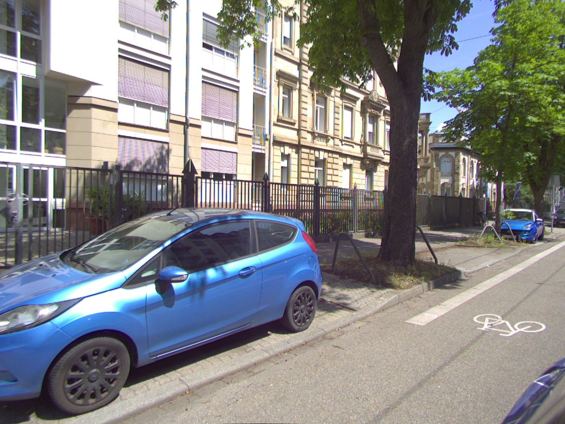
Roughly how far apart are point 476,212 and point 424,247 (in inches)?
668

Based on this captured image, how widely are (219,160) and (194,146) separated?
4.93ft

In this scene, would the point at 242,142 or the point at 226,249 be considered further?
the point at 242,142

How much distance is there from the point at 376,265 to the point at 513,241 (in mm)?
9725

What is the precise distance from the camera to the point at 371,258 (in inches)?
324

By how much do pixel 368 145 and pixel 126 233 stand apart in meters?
24.0

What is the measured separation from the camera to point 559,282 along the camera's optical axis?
737cm

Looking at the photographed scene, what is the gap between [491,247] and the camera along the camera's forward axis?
1331cm

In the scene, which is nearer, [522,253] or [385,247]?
[385,247]

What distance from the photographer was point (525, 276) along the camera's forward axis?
26.5 ft

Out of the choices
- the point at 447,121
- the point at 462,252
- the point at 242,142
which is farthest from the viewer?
the point at 242,142

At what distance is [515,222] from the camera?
16.3 m

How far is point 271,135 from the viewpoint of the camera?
18.8m

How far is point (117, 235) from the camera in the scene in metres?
3.74

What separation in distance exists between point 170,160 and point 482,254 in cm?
1196

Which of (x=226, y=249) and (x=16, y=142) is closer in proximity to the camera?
(x=226, y=249)

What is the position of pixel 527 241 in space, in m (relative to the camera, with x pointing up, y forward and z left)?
(-1.25, 16.42, -10.99)

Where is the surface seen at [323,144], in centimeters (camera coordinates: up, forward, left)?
(403, 2190, -253)

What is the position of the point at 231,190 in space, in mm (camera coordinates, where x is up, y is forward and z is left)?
(1023, 17246, 2563)

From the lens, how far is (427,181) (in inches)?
1702

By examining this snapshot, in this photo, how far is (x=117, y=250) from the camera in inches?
155

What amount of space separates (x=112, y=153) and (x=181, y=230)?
11.3 metres

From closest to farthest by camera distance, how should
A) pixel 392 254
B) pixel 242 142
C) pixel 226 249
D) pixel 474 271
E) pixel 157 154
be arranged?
pixel 226 249 < pixel 392 254 < pixel 474 271 < pixel 157 154 < pixel 242 142
